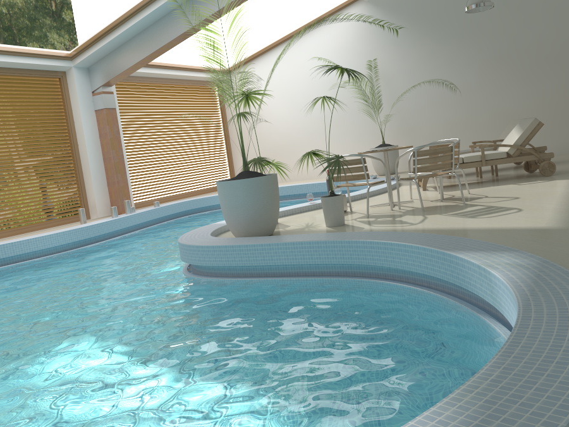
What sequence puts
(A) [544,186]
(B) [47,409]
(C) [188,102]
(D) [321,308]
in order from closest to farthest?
(B) [47,409] < (D) [321,308] < (A) [544,186] < (C) [188,102]

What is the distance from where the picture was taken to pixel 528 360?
188cm

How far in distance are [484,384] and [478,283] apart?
1.65 meters

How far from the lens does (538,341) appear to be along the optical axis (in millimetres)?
2020

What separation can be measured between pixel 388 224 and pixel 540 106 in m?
8.06

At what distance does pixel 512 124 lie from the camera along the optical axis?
10374 millimetres

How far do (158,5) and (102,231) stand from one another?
13.4ft

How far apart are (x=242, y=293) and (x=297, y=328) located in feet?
3.95

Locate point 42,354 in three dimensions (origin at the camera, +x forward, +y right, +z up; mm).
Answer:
(3798, -1625, -947)

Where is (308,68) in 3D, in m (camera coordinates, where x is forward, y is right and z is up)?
(14.43, 0.63, 3.74)

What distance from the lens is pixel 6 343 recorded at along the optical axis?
4.20m

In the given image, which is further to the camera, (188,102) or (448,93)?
(188,102)

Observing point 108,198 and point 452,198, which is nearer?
point 452,198

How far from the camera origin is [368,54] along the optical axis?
13606 mm

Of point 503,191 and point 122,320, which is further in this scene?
point 503,191

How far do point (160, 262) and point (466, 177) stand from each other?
18.1 ft

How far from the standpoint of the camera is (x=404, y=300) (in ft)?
12.8

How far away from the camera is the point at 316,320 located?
3720 mm

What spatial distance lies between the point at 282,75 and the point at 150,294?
10701 mm

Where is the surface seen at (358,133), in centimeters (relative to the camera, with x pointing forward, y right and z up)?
(1407, 185, 201)

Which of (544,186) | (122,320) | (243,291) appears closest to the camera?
(122,320)

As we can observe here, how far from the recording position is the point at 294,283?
4.81 metres

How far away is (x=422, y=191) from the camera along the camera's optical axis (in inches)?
325
